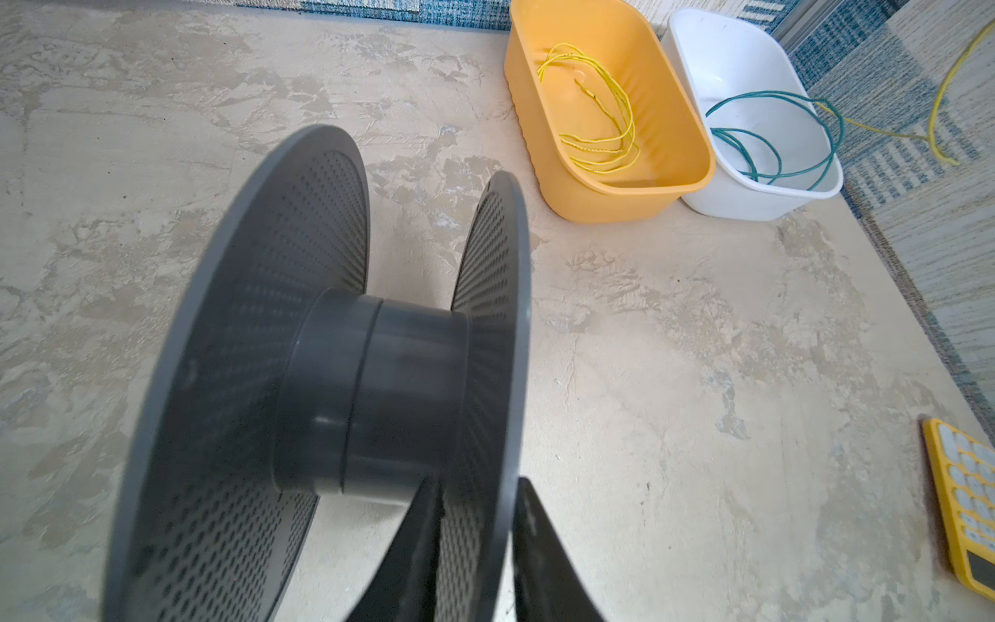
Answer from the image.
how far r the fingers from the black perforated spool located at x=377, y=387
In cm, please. 4.3 cm.
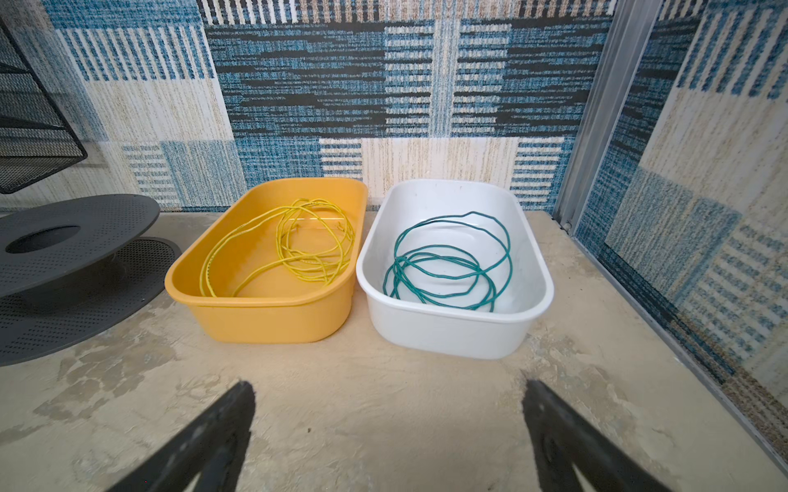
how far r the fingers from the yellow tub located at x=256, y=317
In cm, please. 16.6 cm.
